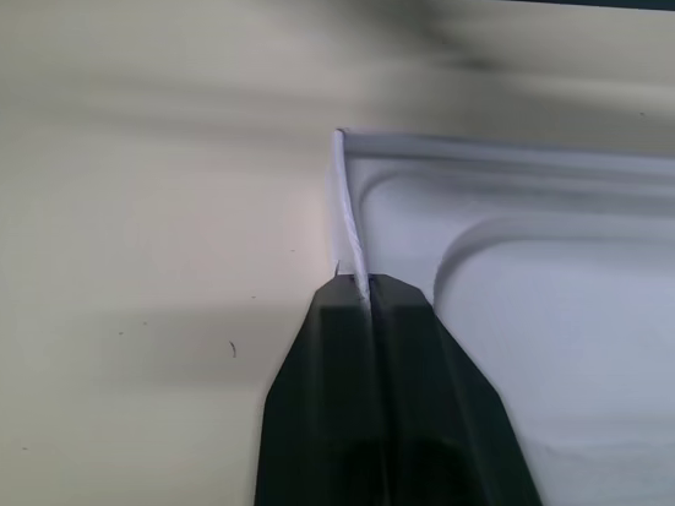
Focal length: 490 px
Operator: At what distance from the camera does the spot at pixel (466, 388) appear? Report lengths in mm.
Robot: 65 mm.
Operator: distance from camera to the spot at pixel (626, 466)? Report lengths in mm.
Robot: 91 mm.
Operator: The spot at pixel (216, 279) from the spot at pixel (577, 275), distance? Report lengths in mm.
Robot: 85 mm.
